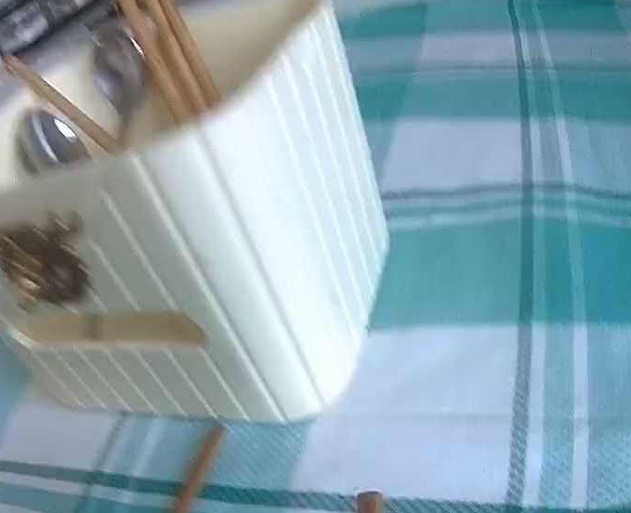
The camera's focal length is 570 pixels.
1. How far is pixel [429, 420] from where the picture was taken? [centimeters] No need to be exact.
roughly 20 centimeters
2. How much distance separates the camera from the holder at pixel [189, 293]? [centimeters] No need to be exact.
roughly 17 centimeters
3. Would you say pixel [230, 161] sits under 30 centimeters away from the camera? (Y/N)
Y
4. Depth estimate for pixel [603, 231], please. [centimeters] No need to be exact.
roughly 25 centimeters
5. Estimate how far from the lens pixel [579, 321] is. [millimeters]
roughly 211 millimeters
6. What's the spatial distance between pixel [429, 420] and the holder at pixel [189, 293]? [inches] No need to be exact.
roughly 4 inches
